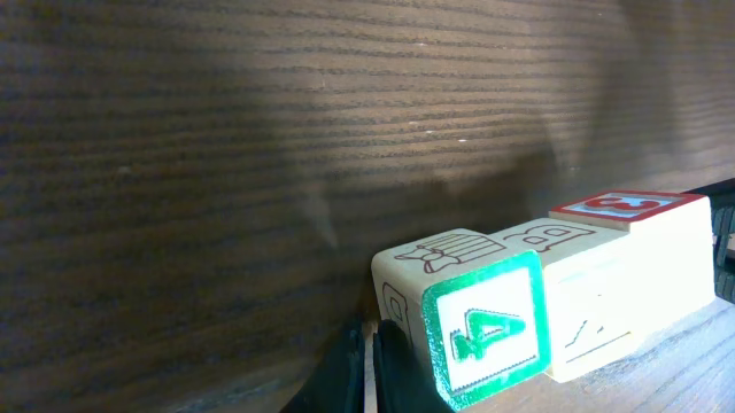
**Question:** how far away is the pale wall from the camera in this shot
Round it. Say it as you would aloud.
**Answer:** not found

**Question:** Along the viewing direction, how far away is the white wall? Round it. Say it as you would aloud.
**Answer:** white wall not found

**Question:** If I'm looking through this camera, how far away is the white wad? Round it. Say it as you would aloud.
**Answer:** not in the image

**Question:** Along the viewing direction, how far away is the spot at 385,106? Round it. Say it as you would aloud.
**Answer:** ten centimetres

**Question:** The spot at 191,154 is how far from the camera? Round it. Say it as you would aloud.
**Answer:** eight centimetres

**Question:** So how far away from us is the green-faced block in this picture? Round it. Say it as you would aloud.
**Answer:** eight centimetres

